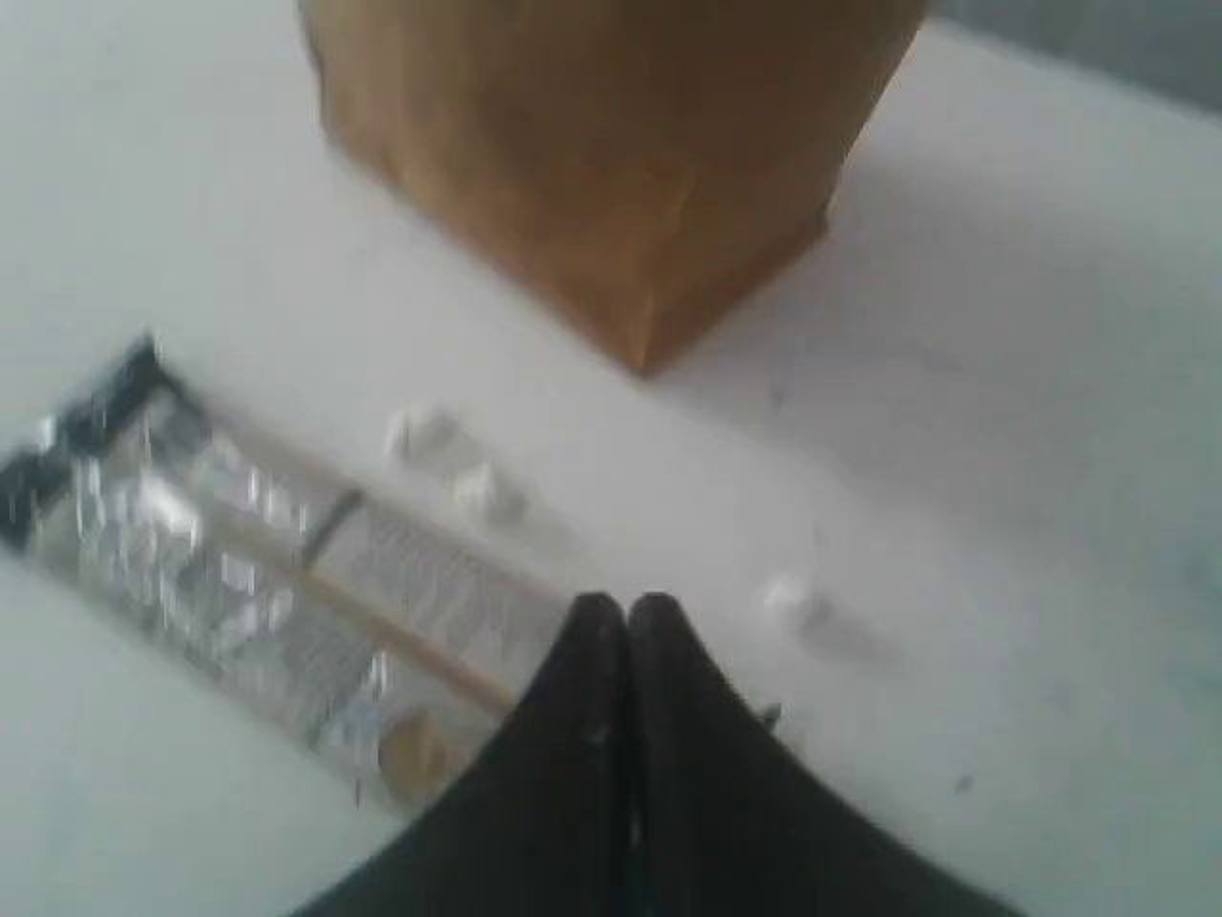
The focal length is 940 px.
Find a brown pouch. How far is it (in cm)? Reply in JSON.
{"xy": [638, 153], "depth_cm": 30.5}
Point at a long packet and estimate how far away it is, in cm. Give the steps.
Pixel: (350, 621)
Edges: (197, 673), (331, 474)
Size in pixels = sqrt((331 - 197)^2 + (673 - 474)^2) = 240 px
Real size ≈ 8.3 cm
Depth = focal length * real size / size in pixels = 940 * 8.3 / 240 = 32.5 cm
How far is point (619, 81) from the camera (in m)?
0.285
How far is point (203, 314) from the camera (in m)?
0.409
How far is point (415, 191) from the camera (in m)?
0.432
